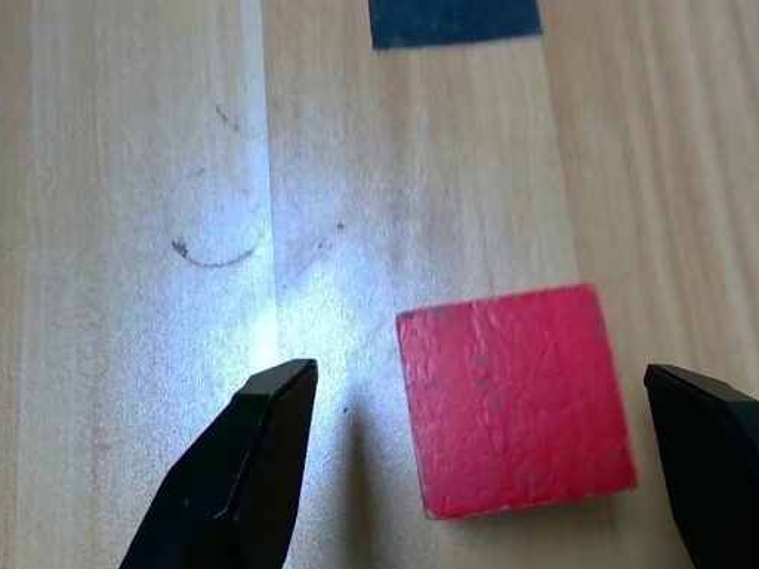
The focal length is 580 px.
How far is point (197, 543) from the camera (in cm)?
7.5
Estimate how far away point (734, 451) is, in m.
0.09
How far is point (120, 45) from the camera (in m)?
0.17
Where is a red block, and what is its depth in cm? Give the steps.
Location: (514, 396)
Edge pixels: (499, 297), (532, 505)
Apparent span = sqrt((532 - 499)^2 + (505 - 297)^2) = 211 px
True span ≈ 3.9 cm
Depth = focal length * true span / apparent span = 580 * 3.9 / 211 = 10.7 cm
